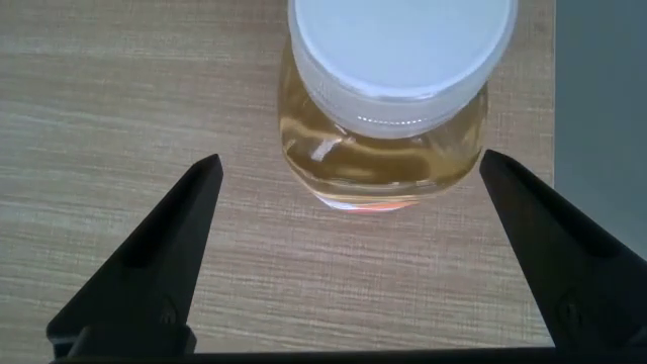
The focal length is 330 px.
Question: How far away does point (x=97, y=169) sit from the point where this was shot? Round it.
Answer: 25 cm

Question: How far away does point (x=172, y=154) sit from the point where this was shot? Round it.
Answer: 24 cm

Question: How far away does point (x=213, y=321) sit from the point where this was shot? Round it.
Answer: 23 cm

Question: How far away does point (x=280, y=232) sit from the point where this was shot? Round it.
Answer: 23 cm

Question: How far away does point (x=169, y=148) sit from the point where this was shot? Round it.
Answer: 25 cm

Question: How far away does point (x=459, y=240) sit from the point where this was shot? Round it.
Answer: 22 cm

